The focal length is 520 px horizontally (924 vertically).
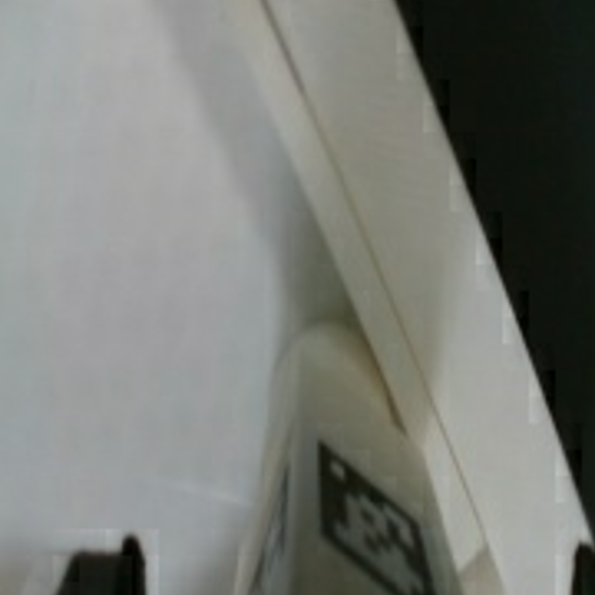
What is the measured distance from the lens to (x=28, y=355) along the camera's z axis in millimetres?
144

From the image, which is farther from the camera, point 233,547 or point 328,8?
point 233,547

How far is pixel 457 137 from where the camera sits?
13.4 cm

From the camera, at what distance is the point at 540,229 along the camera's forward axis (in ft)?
0.449

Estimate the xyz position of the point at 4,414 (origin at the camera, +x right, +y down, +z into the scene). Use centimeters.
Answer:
(-7.9, 1.8, 14.6)

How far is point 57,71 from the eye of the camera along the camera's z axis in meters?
0.134

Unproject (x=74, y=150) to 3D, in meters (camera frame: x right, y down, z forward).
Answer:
(-0.056, -0.021, 0.136)

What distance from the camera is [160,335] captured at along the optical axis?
14.2 centimetres

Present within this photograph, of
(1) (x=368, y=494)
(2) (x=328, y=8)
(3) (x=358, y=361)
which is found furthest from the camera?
(3) (x=358, y=361)

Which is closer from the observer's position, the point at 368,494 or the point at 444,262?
the point at 368,494

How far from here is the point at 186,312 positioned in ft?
0.463

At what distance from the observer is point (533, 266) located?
0.138 m

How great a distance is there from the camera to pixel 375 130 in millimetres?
108

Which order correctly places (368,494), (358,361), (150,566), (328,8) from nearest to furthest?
(368,494) → (328,8) → (358,361) → (150,566)

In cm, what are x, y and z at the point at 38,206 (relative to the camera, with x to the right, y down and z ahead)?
(-6.7, -1.3, 13.8)

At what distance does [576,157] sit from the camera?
13.4cm

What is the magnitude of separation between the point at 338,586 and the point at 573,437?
0.344 feet

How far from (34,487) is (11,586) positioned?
0.019 metres

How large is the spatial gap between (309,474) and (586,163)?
9.9cm

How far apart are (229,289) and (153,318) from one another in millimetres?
21

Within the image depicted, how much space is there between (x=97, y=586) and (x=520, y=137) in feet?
0.375

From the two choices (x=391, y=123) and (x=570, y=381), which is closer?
(x=391, y=123)
